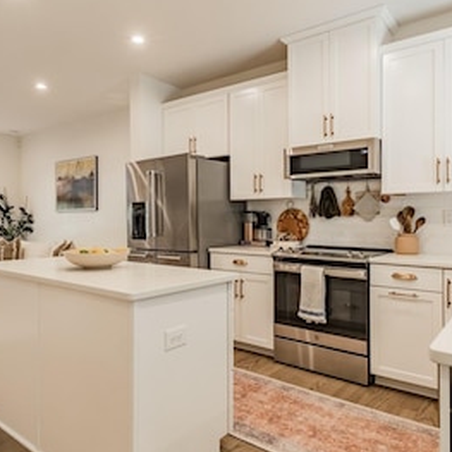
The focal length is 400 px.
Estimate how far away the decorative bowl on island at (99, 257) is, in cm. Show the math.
Opposite edges: (63, 257), (127, 257)
Real span ≈ 34.3 cm
Span in pixels = 127 − 63 = 64 px
Distance = focal length × real span / span in pixels = 400 × 34.3 / 64 = 214.4 cm
